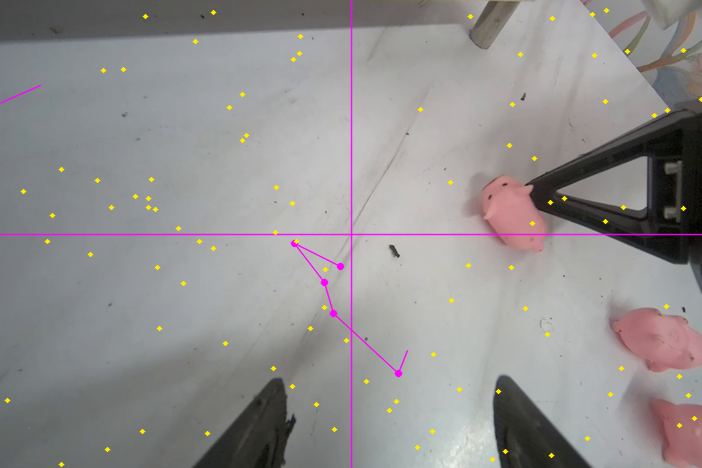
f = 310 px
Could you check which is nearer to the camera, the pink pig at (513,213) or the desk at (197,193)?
desk
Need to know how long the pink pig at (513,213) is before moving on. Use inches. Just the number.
1.8
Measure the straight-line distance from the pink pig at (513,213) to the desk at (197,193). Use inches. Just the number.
6.7
